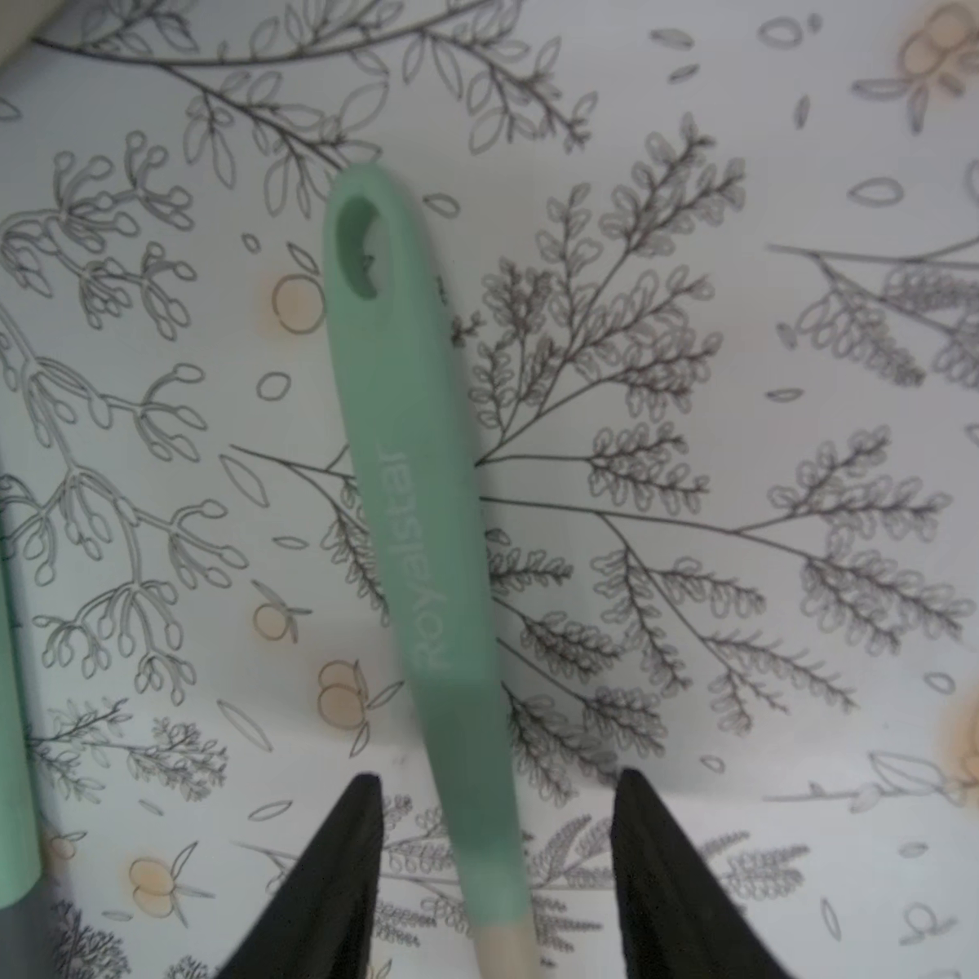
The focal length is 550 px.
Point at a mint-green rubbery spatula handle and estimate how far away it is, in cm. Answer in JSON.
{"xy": [409, 476], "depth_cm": 8.5}
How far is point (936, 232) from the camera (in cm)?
7.6
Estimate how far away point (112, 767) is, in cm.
11.9
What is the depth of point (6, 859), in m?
0.12
